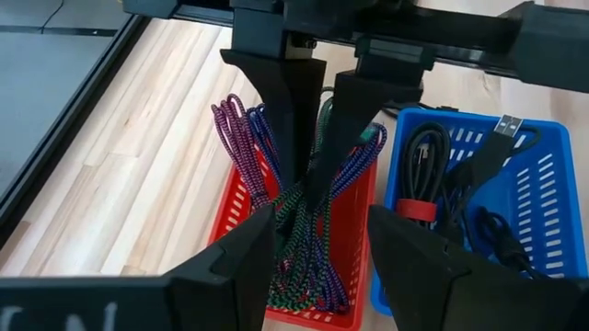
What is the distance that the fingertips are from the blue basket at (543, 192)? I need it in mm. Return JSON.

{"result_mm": 194}

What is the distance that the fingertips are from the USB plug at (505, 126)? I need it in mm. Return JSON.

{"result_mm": 152}

